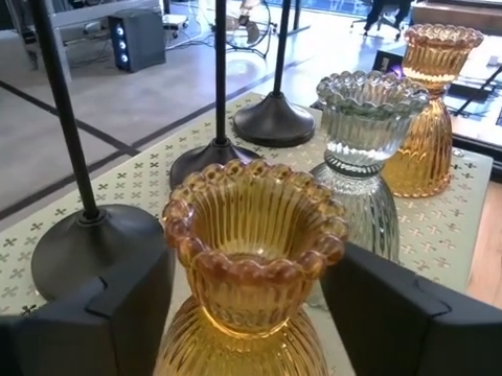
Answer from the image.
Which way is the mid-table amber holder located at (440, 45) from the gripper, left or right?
right
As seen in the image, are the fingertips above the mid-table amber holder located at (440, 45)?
no
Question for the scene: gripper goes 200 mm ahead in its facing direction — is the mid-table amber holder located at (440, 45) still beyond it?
no
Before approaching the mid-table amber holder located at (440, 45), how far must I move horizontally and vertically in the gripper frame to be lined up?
right by 116 mm; up by 68 mm
